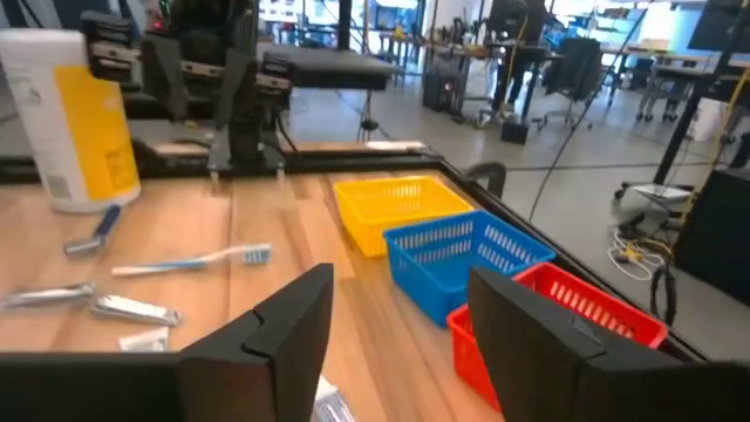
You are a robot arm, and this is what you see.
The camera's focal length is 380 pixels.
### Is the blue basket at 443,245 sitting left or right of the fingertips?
Right.

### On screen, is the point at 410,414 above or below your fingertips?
Below.

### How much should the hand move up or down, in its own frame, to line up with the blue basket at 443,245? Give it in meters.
Down by 0.143 m.

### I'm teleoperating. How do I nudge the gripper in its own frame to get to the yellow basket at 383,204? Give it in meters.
Right by 0.005 m, down by 0.126 m, forward by 0.427 m.

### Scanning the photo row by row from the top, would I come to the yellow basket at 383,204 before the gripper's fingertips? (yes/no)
Yes.

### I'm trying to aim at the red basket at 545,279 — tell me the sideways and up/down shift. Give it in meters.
Right by 0.161 m, down by 0.138 m.

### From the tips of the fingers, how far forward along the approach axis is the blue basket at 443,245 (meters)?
0.326 m.

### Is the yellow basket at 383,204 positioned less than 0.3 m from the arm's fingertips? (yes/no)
No.

